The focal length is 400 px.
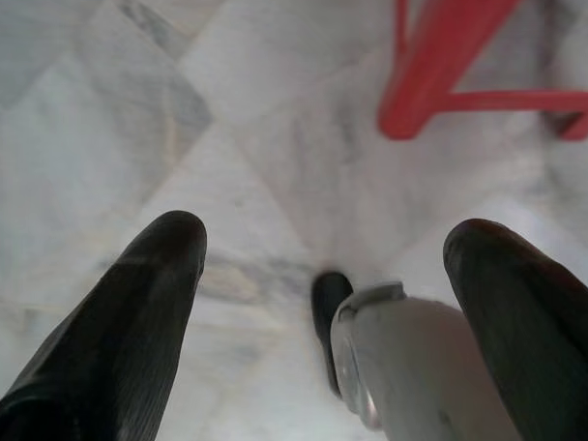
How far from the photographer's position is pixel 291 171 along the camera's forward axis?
26.11 inches

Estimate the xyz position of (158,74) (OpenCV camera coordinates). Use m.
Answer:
(-0.244, -0.262, 0.709)

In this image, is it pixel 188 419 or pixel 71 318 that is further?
pixel 188 419

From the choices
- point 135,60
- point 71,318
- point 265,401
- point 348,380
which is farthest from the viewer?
point 135,60

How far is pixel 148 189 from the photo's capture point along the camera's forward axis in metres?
0.69

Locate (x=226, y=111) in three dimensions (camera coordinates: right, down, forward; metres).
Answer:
(-0.117, -0.189, 0.685)

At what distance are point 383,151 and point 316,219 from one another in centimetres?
15.8

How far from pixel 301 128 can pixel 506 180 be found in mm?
346

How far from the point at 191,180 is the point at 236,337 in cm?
27.4

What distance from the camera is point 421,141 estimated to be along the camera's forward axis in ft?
2.12

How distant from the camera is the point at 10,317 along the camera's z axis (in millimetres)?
690

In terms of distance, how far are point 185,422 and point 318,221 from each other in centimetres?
39.4

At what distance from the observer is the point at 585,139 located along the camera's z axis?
2.061 ft

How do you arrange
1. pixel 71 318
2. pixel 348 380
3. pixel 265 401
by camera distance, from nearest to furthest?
pixel 71 318
pixel 348 380
pixel 265 401

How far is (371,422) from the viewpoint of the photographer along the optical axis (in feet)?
0.86

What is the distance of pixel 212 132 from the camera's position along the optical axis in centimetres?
68.4

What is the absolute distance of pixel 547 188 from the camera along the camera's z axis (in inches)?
24.56

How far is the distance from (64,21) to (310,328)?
77.5 cm

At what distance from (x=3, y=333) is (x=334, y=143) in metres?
0.66

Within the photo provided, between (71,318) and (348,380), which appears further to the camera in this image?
(348,380)

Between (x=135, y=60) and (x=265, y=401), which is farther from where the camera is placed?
(x=135, y=60)

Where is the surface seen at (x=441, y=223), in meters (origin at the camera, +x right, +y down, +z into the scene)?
(0.238, 0.006, 0.631)

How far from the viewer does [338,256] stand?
641 millimetres
